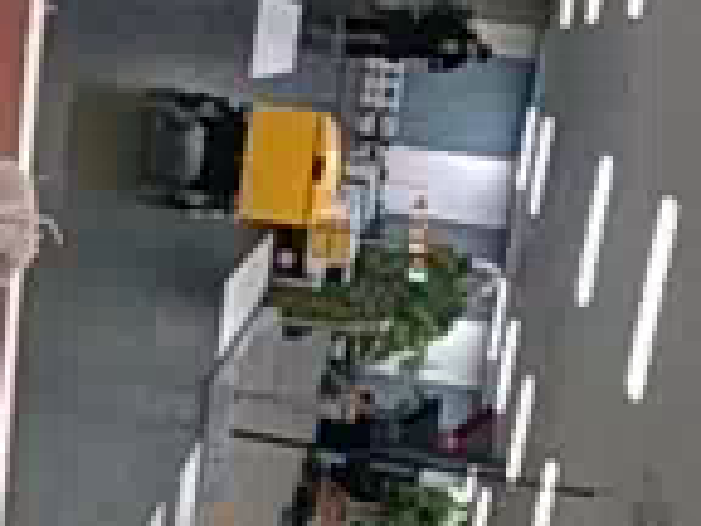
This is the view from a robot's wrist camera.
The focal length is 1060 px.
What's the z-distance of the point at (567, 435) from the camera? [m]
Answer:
8.751 meters.
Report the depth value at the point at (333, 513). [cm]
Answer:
1388.2 centimeters.
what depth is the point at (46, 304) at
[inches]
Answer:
138.4 inches.
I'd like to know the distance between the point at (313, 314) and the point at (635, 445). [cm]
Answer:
323.2 centimeters.
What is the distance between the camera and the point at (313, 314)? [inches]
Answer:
350.7 inches.
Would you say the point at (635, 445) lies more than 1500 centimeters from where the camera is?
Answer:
No.
